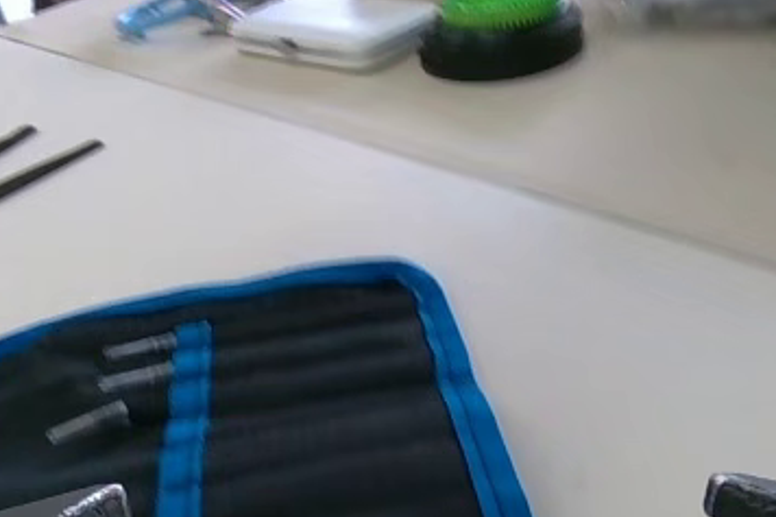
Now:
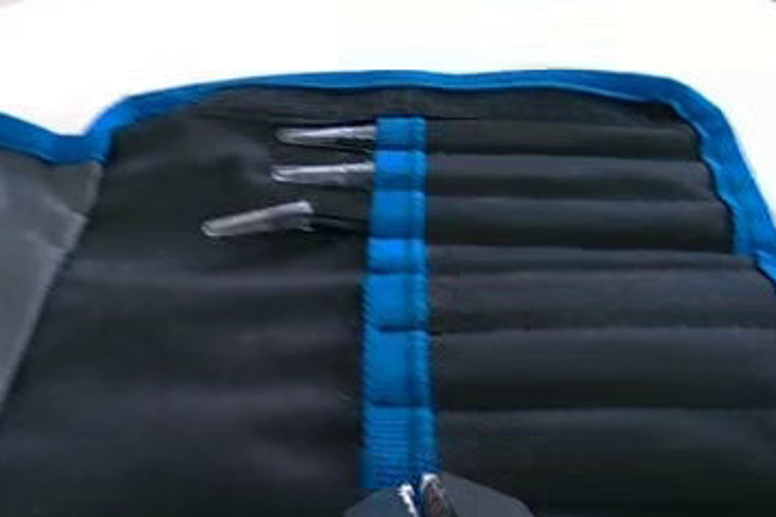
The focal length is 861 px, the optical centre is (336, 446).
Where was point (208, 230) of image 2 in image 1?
[50, 435]
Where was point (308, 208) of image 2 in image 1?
[124, 406]
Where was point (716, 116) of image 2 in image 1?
[429, 282]
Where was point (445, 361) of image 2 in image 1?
[212, 505]
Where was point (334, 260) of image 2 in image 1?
[143, 443]
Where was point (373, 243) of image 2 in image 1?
[170, 425]
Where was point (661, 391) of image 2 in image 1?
[365, 498]
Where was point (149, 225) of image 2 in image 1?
[7, 441]
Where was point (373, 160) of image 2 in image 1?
[172, 360]
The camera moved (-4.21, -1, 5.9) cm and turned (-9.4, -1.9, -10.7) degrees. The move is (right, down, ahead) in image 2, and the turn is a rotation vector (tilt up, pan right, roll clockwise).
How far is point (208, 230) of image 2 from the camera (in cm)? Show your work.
Match in image 1: (50, 435)
Lens distortion: small
Without the rotation = (50, 435) rotated by (9.4, 1.9, 10.7) degrees = (96, 243)
Disparity in x = 96 − 208 = -112 px
Pixels from centre = 96 − 336 = -240 px
Depth = (focal length × move right − pixels from centre × move ahead) / disparity = (861 × (-4.21) − (-240) × 5.9) / (-112) = (-3624.81 − (-1416)) / (-112) = -2208.81 / (-112) = 19.7 cm
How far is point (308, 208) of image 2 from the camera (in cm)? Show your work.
Match in image 1: (124, 406)
Lens distortion: small
Without the rotation = (124, 406) rotated by (9.4, 1.9, 10.7) degrees = (174, 227)
Disparity in x = 174 − 308 = -134 px
Pixels from centre = 174 − 336 = -162 px
Depth = (focal length × move right − pixels from centre × move ahead) / disparity = (861 × (-4.21) − (-162) × 5.9) / (-134) = (-3624.81 − (-955.8)) / (-134) = -2669.01 / (-134) = 19.9 cm
